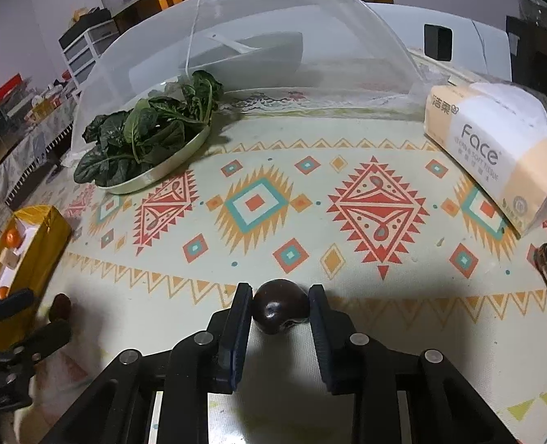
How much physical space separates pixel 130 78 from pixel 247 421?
0.545 meters

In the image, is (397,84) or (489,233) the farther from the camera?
(397,84)

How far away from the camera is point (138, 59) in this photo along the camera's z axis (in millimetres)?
351

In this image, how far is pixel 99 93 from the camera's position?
1.212ft

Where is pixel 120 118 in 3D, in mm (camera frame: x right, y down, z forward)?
(-181, -123, 238)

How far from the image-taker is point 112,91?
1.236 ft

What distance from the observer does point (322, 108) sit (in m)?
0.255

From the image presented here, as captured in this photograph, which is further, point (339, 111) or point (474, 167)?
point (339, 111)

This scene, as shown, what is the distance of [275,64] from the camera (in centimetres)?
24.7

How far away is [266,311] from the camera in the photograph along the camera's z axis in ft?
0.374

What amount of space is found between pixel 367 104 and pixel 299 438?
287 mm

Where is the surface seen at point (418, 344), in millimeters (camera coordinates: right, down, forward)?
(75, 63, 102)

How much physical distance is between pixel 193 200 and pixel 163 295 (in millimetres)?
89

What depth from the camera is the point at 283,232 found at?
0.552 feet

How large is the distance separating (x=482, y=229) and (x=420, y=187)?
5.8 cm

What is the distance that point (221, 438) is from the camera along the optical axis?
0.091 meters

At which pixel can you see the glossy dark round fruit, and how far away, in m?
(280, 306), 0.113 m

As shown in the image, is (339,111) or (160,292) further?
(339,111)
